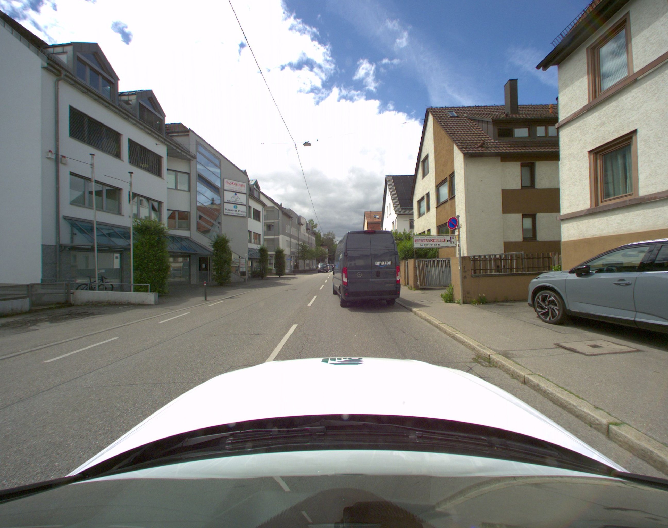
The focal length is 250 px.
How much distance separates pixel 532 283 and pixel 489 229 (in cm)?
900

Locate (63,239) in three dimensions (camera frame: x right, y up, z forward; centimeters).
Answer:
(-1295, 105, 1178)

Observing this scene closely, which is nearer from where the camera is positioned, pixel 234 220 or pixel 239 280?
pixel 239 280

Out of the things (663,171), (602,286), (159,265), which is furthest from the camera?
(159,265)

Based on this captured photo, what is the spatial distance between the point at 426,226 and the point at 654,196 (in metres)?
14.3

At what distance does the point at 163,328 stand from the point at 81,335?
1.67 m

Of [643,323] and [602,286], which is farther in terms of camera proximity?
[602,286]

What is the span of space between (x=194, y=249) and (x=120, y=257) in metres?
6.53

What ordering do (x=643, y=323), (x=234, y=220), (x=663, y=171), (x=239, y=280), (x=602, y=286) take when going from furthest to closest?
1. (x=234, y=220)
2. (x=239, y=280)
3. (x=663, y=171)
4. (x=602, y=286)
5. (x=643, y=323)

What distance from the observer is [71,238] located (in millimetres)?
12028

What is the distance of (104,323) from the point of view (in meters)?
7.16

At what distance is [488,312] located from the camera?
6.61 meters

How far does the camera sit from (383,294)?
27.7 ft

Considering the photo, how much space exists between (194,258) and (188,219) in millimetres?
3272

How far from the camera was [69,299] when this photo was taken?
10.5 metres

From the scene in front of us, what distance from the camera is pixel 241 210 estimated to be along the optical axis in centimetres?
2303

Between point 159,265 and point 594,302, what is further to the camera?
point 159,265

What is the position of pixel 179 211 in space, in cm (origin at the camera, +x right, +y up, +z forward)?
(-1305, 415, 2046)

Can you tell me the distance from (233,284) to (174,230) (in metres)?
6.27

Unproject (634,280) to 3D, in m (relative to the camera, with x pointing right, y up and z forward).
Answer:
(4.46, -0.26, 3.77)

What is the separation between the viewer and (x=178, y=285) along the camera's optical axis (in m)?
19.2

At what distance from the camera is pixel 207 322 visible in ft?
23.2

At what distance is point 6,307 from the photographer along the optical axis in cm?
840
